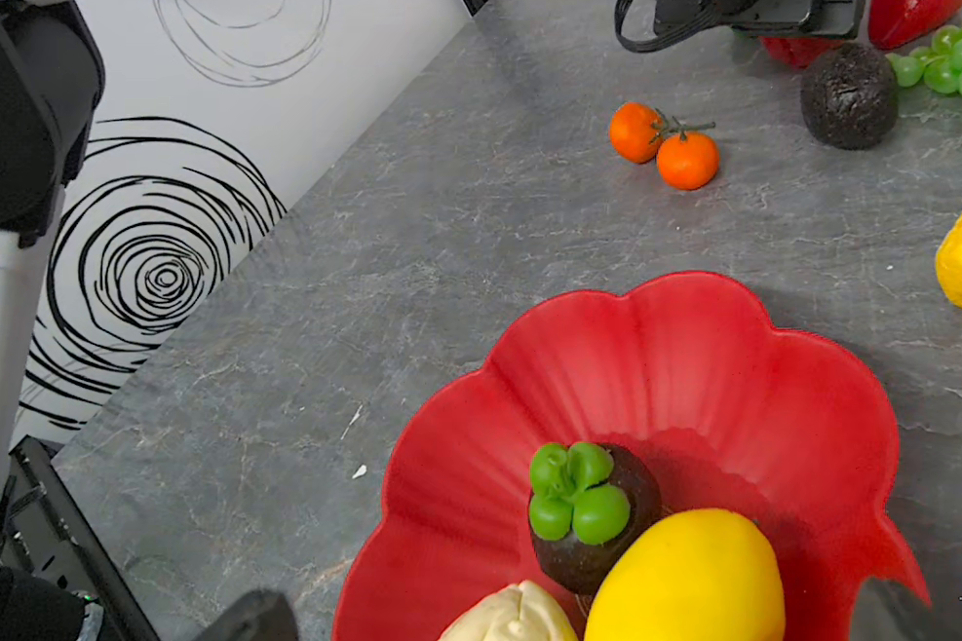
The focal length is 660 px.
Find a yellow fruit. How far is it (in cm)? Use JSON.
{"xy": [686, 625], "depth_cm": 22.2}
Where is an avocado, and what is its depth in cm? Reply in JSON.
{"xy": [849, 86], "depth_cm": 38.9}
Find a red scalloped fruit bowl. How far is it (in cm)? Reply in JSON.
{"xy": [758, 423], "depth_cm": 31.2}
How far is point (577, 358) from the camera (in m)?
0.370
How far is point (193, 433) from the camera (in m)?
0.535
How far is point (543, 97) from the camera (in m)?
0.656
